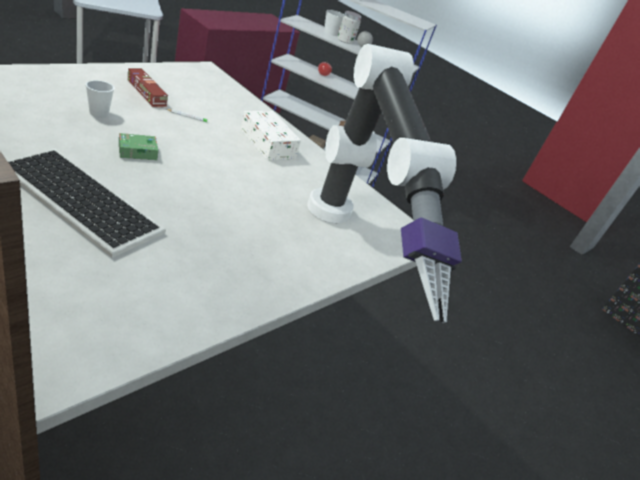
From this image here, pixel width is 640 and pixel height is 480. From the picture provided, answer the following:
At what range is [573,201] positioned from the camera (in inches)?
133.25

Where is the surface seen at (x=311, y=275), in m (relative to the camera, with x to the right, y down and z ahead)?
(-0.018, 0.075, 1.104)

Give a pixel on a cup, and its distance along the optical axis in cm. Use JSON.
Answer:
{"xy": [99, 97], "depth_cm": 133.3}

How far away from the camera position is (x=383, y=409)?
1.742 m

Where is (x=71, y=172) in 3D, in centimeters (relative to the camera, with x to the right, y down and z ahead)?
(-53.4, -14.5, 112.9)

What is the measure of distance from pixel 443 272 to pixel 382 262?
0.348 m

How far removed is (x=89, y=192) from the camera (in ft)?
3.579

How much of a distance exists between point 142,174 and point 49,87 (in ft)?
1.512

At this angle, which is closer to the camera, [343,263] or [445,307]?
[445,307]

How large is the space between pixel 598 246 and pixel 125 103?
2.795 metres

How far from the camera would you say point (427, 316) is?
218.4 cm

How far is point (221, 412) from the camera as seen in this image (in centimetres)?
156.8

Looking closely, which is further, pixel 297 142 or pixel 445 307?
pixel 297 142

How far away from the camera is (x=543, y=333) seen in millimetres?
2311

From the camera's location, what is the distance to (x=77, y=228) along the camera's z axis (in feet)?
3.313

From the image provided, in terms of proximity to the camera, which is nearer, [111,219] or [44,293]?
[44,293]

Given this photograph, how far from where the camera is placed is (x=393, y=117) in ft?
3.254

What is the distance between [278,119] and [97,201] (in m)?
0.621
